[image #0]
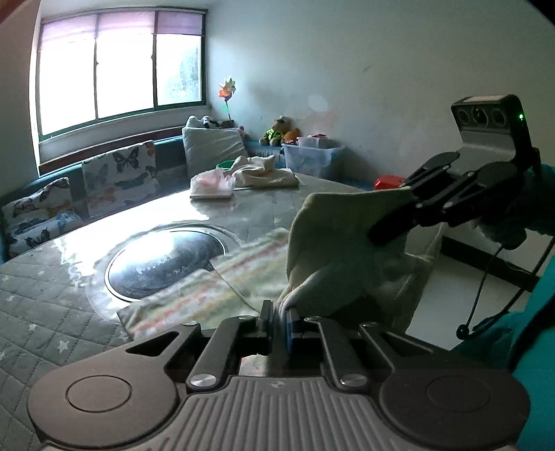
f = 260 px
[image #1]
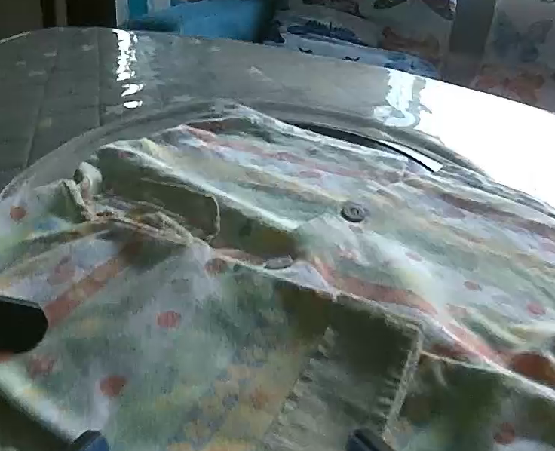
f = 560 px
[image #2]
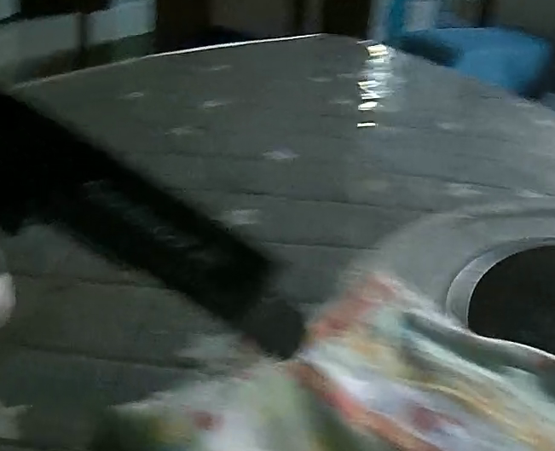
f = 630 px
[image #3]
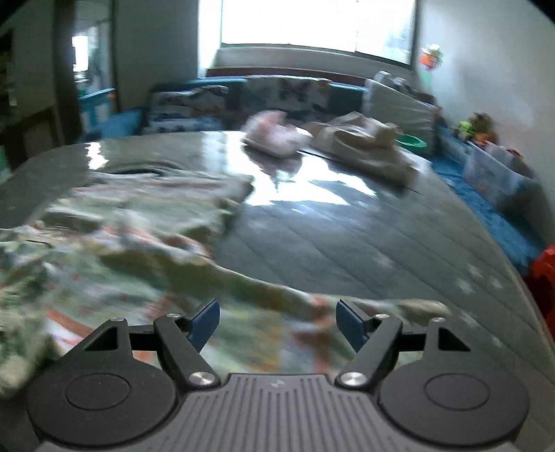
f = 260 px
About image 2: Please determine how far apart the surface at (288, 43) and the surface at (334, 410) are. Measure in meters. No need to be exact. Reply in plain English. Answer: It comes to 0.6 metres.
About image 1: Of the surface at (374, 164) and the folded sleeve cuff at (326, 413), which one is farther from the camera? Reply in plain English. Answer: The surface at (374, 164) is further away.
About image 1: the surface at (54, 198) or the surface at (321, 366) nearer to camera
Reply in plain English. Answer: Pretty sure it's the surface at (321, 366).
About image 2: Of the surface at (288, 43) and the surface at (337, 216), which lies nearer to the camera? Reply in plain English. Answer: The surface at (337, 216) sits closer.
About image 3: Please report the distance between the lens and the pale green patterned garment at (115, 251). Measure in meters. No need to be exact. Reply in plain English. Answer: The depth is 0.2 metres.
